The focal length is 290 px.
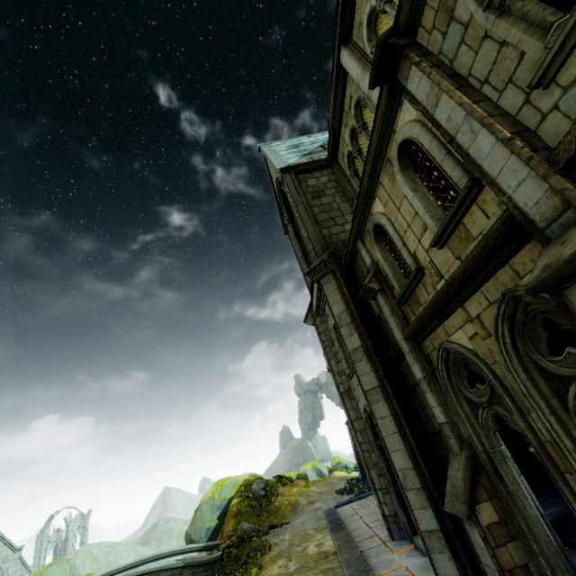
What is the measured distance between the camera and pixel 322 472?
102 feet

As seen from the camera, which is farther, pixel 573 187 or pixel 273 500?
pixel 273 500

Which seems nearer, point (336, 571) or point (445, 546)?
point (445, 546)

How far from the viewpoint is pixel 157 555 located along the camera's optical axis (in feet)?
58.2

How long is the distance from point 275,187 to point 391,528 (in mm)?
15996

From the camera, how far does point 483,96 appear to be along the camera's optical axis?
366cm

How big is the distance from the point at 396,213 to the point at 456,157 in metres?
2.16

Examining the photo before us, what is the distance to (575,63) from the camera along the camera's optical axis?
8.93ft

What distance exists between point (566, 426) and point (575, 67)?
13.9ft

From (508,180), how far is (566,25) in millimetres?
1361

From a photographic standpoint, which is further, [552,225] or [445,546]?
[445,546]

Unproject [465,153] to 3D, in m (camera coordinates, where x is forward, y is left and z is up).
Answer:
(3.86, -2.38, 1.80)

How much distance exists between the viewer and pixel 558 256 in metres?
2.71

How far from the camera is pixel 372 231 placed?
7.93 m

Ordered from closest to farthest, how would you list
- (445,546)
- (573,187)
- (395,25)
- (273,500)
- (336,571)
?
(573,187) < (395,25) < (445,546) < (336,571) < (273,500)

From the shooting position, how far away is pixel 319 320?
13.3 metres

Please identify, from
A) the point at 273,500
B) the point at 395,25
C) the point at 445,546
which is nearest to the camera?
the point at 395,25

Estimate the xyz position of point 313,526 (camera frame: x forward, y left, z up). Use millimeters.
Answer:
(15125, -1347, -12549)

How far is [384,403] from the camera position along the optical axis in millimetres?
7797

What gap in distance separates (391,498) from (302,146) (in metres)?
16.5

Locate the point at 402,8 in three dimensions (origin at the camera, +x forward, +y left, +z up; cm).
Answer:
(445, -177, 431)

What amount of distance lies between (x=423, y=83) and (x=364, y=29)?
19.4 feet

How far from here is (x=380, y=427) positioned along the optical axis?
7777 millimetres
